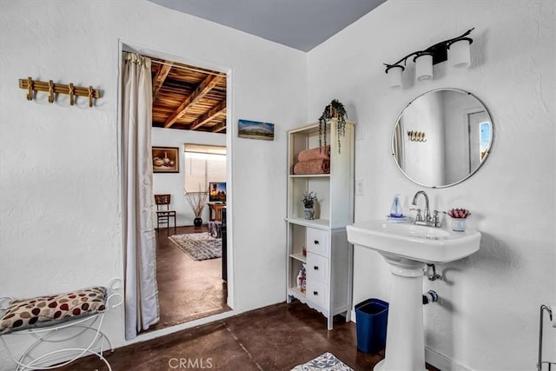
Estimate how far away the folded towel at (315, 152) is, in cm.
244.9
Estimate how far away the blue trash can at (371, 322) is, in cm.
197.2
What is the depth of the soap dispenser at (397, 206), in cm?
197.4
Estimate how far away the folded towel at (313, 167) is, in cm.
247.3
